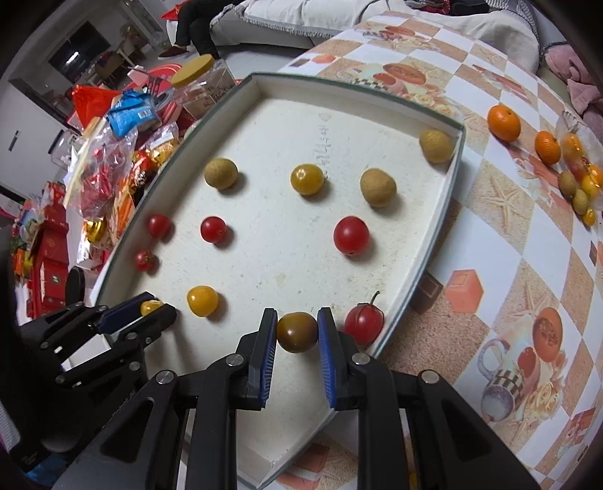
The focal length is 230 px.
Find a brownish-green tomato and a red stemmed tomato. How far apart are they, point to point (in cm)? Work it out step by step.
Brownish-green tomato: at (296, 332), depth ~ 11.8 cm
Red stemmed tomato: at (363, 323), depth ~ 11.7 cm
Gap in the image plane ~ 3.6 cm
Depth gap = 11.8 - 11.7 = 0.1 cm
Distance = sqrt(gap in the image plane**2 + depth gap**2) = sqrt(3.6**2 + 0.1**2) = 3.6 cm
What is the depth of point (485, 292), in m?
0.119
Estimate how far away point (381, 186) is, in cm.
13.0
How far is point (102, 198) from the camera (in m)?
0.366
